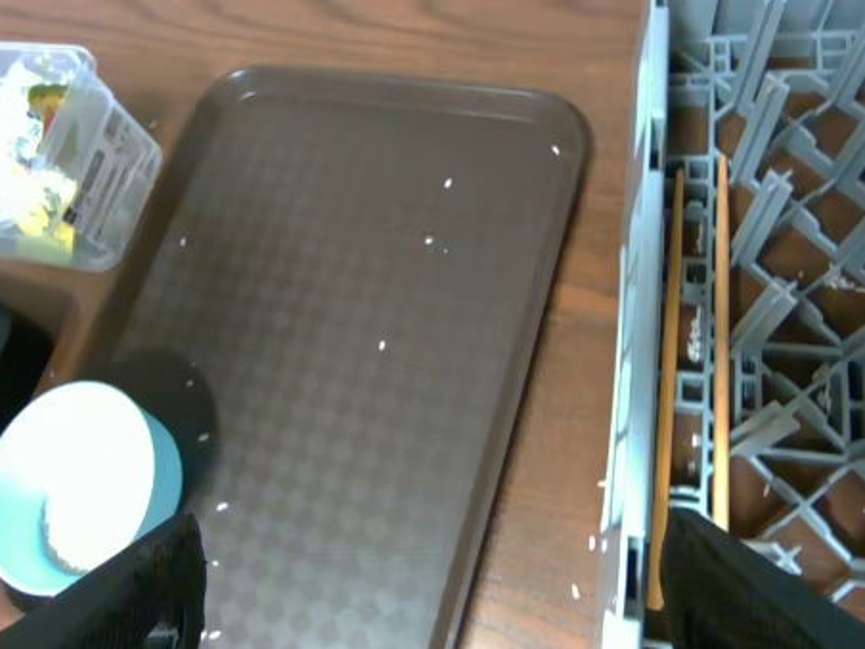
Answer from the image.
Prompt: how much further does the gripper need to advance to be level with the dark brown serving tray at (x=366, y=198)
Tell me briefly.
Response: I'd say 0.355 meters.

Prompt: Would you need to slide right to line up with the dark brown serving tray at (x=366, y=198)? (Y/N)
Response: N.

